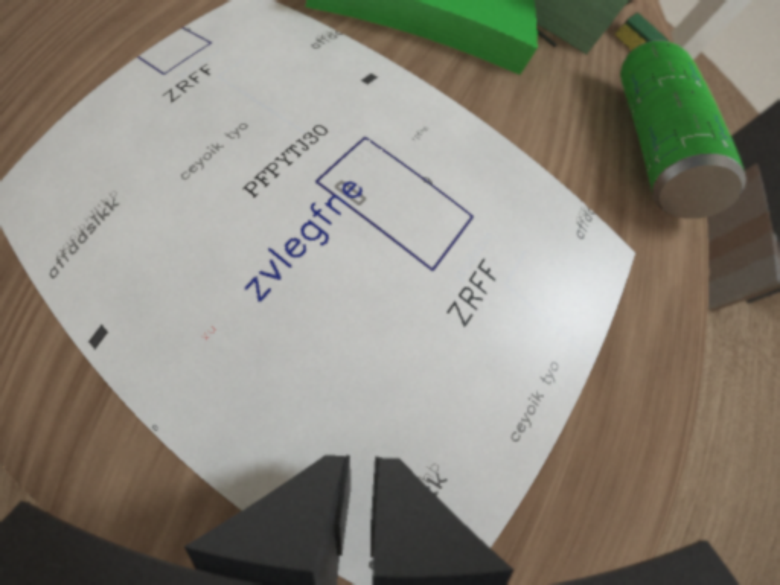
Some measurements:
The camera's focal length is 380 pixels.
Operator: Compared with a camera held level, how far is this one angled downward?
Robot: roughly 70 deg
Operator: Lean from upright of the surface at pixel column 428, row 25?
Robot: roughly 0 deg
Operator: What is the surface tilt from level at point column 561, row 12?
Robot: roughly 90 deg
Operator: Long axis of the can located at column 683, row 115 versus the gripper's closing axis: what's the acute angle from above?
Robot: roughly 82 deg
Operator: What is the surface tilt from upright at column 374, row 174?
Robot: roughly 90 deg
